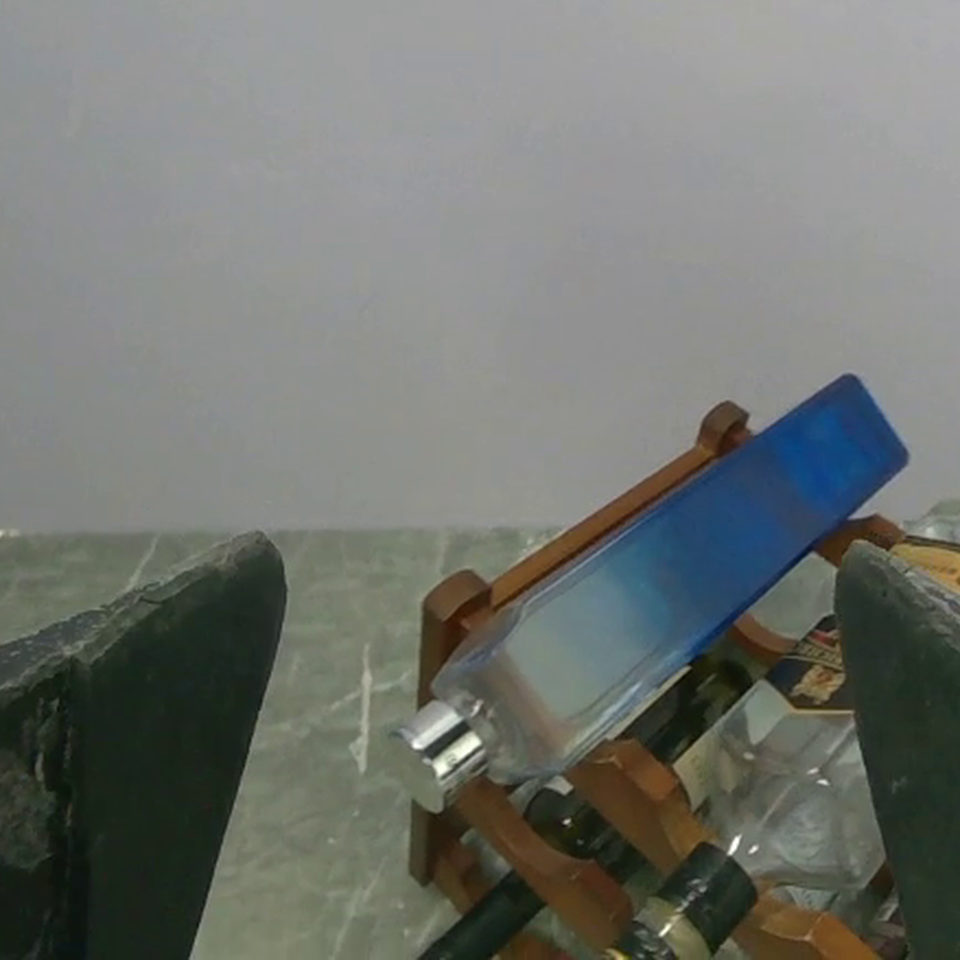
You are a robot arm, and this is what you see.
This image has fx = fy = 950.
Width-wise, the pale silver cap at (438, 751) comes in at 0.03 m.
